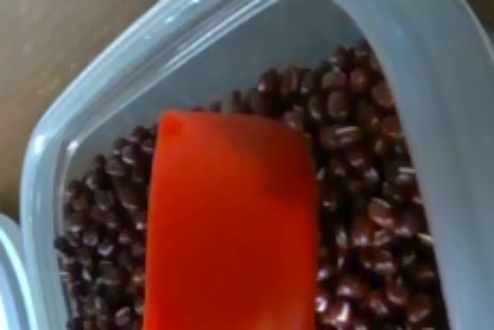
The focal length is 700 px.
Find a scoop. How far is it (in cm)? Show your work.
Pixel: (234, 185)
Edges: (146, 288), (310, 303)
Apparent size = √((310 − 146)² + (303 − 288)²) = 165 px
True size ≈ 3.0 cm
Depth = focal length × true size / apparent size = 700 × 3.0 / 165 = 12.7 cm
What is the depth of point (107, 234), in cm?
20.3
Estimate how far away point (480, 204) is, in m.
0.095
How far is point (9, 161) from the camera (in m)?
0.442
